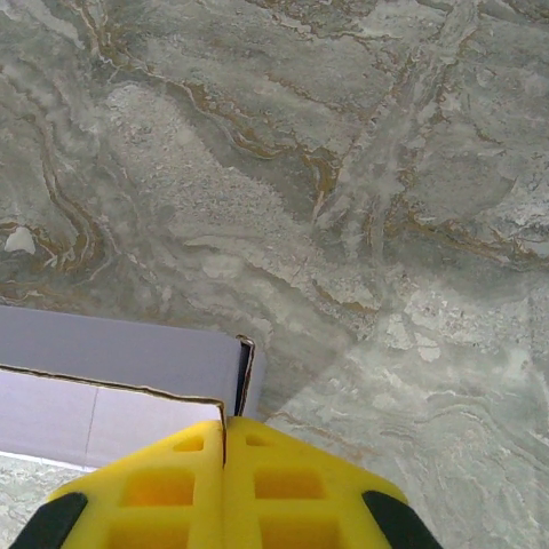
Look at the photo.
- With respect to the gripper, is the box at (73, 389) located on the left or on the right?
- left
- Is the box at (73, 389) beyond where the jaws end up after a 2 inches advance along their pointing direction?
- no
